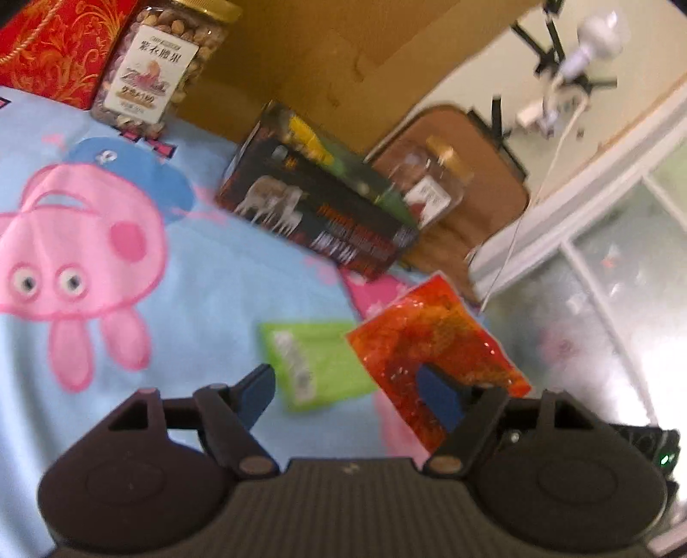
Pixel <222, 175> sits 30.2 centimeters from the camera.
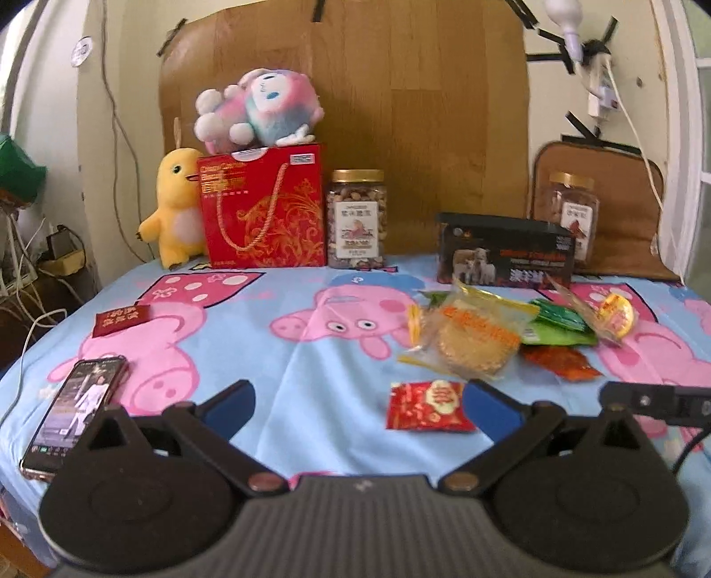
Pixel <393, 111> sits 54.9 centimeters from the camera.
